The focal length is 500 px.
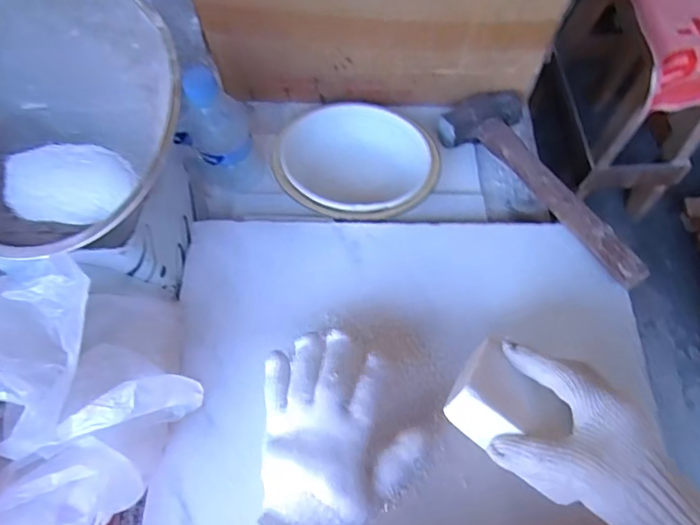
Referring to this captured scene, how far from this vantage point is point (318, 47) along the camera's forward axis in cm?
59.5

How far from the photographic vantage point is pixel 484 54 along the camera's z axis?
0.60 m

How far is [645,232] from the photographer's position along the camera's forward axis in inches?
64.45

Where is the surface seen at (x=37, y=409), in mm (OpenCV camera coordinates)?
(-212, 100, 337)

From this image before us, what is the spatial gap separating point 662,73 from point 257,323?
1058 millimetres

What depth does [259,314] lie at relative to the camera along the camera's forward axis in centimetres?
51.5

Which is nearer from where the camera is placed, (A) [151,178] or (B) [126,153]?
(A) [151,178]

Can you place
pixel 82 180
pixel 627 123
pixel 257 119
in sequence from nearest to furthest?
1. pixel 82 180
2. pixel 257 119
3. pixel 627 123

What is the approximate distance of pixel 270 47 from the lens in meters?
0.61

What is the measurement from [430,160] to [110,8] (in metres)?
0.35

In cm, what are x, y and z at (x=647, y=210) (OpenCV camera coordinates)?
(97.0, -17.1, 161.4)

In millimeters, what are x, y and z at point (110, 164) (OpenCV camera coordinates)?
(-226, -92, 466)

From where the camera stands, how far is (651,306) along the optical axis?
5.076 ft

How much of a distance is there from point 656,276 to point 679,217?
21.6 cm

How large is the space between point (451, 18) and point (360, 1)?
10.3cm

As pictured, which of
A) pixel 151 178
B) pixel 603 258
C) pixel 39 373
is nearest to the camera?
pixel 39 373

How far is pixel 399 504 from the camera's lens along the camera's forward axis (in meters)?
0.44

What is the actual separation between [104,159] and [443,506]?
44.7 cm

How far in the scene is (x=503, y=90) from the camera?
25.52 inches

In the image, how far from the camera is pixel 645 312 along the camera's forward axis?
60.54 inches

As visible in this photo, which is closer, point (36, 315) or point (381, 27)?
point (36, 315)

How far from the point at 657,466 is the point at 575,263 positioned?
0.25m

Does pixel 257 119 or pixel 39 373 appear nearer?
pixel 39 373
